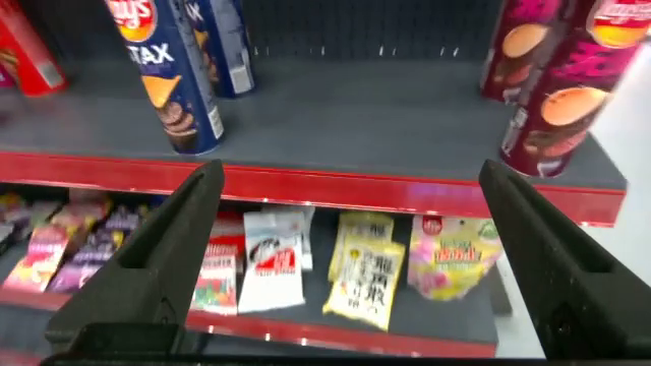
Width of the yellow candy bag near x=360, y=300 please.
4.7 inches

Which is the closer of the two, the blue can near x=153, y=20 or the yellow candy bag near x=360, y=300?
the blue can

what is distance between the white packet near x=272, y=288 and the blue can near x=153, y=20
21.8 inches

